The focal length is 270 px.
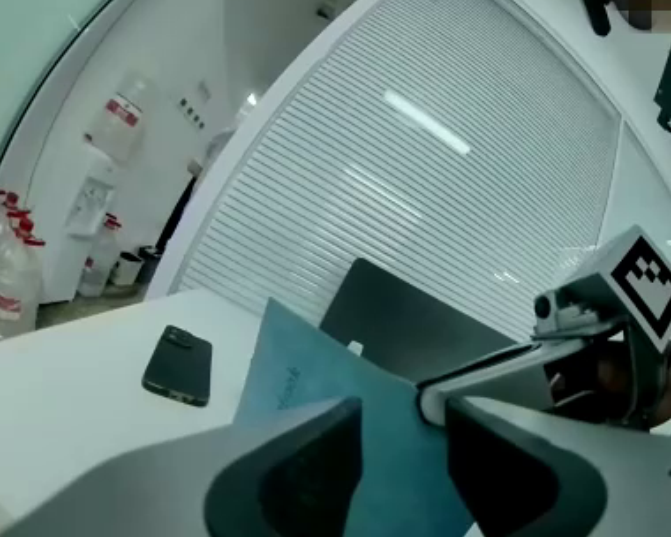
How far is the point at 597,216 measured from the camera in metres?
0.753

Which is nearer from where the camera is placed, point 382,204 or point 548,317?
point 548,317

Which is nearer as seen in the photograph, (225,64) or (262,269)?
(262,269)

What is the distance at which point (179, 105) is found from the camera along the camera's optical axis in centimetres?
173.7

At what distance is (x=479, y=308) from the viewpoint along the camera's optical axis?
2.366 ft

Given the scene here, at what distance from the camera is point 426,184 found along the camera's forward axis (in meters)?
0.706

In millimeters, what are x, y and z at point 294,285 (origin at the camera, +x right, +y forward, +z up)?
(-105, 689, -42)

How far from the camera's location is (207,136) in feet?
7.885

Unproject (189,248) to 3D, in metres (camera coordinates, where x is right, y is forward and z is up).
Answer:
(-0.362, 0.653, 0.048)

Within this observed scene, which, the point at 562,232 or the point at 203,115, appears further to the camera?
the point at 203,115

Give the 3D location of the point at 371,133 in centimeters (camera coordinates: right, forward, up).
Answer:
(8.8, 69.5, 37.8)

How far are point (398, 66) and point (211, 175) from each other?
63.0 centimetres

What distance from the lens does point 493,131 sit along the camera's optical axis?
716 mm

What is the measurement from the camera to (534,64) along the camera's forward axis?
727 mm

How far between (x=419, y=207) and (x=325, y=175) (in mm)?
270

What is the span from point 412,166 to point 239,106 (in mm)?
2689

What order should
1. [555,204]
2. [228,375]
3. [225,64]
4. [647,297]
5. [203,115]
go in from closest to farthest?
[647,297] < [228,375] < [555,204] < [225,64] < [203,115]

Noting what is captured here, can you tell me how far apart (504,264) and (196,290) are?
2.816 ft

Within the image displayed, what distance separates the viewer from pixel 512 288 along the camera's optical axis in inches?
28.66

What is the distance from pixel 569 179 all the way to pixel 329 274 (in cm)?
97.2

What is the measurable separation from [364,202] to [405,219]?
12.1 centimetres

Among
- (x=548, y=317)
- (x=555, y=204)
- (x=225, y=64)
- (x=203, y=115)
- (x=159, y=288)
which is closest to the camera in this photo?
(x=548, y=317)

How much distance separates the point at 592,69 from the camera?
728 mm
